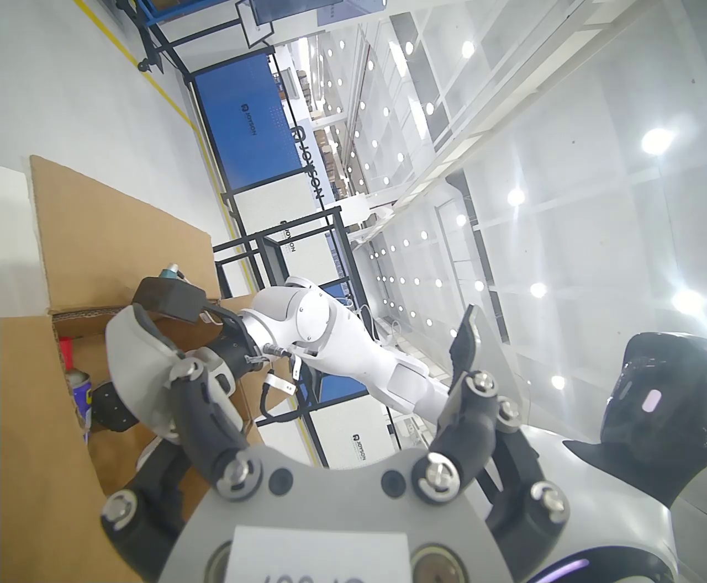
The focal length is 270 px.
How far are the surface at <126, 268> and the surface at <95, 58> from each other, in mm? Approximately 2277 millimeters.
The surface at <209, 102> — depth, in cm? Approximately 295.2 centimeters.
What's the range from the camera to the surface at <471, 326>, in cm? Approximately 10.7 centimeters.
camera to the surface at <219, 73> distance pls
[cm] Approximately 293.1 centimeters.
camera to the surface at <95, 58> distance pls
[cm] Approximately 143.7 centimeters.
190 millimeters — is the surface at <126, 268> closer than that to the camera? No.
